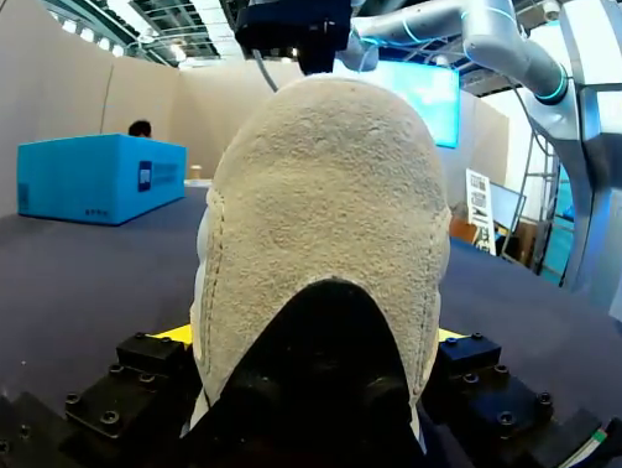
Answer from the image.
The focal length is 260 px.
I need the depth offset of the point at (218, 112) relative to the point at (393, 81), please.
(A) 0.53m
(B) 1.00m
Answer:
(A) 0.53m
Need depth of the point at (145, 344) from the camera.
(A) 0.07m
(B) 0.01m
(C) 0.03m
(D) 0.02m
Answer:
(A) 0.07m
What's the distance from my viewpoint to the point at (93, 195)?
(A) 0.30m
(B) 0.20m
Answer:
(A) 0.30m
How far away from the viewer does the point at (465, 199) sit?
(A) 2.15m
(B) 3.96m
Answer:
(A) 2.15m
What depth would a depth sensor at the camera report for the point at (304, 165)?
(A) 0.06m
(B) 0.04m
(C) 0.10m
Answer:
(A) 0.06m
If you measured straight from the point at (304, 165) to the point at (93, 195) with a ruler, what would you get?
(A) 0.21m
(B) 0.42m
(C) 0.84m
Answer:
(B) 0.42m
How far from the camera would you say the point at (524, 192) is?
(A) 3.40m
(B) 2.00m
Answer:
(B) 2.00m
